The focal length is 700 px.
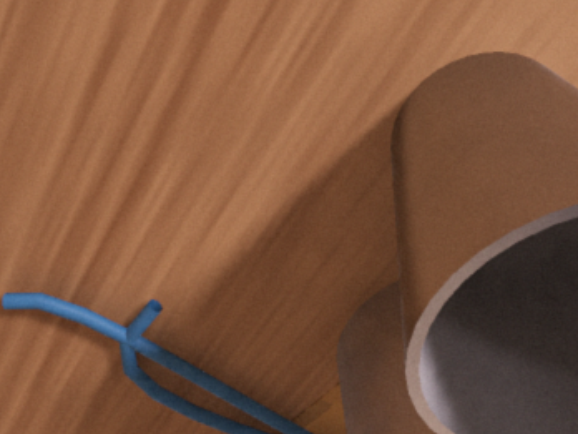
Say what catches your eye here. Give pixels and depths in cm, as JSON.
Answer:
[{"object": "cup", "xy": [575, 293], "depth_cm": 20.7}]

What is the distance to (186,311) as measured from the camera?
0.269 meters

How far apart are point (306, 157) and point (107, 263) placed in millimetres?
83

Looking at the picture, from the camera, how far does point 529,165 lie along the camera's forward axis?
148 mm

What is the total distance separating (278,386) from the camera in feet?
0.972

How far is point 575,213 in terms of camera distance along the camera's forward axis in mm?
131

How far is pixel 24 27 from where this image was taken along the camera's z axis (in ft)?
0.659

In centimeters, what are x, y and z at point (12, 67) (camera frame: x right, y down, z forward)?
(-8.2, -4.4, 20.8)

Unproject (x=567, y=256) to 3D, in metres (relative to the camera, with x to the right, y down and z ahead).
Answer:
(0.084, 0.012, 0.215)

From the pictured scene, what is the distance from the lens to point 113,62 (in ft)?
0.684

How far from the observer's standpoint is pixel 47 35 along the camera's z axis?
0.203 meters

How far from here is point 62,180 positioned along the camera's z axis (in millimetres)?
232
